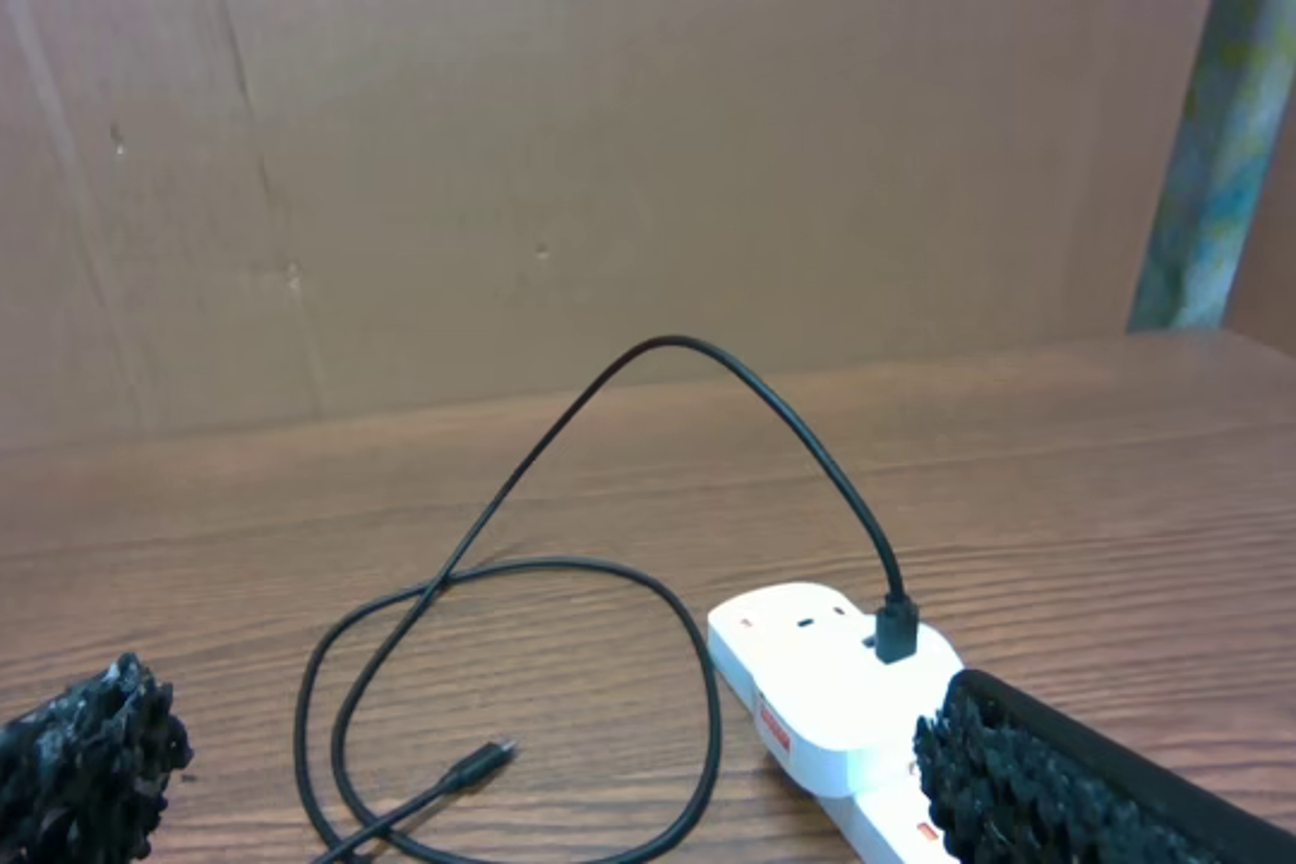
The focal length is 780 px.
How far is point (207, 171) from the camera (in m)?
0.566
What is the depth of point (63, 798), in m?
0.074
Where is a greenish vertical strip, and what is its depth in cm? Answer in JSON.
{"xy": [1261, 61], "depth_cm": 56.0}
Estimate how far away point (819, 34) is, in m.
0.545
